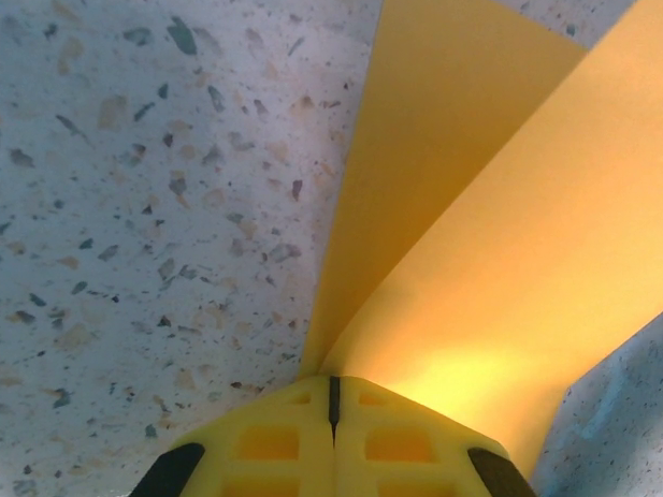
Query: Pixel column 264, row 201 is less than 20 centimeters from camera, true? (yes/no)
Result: yes
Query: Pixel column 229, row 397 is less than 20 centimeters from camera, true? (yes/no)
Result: yes
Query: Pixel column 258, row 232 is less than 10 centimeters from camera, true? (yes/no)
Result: yes
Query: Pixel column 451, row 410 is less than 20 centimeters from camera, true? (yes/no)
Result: yes
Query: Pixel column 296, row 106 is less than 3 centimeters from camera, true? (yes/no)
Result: no
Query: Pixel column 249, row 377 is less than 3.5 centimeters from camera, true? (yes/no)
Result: no
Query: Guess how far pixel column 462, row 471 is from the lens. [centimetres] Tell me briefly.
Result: I'd say 5.6 centimeters.
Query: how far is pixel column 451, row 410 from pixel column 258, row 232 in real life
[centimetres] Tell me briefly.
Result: roughly 7.7 centimeters
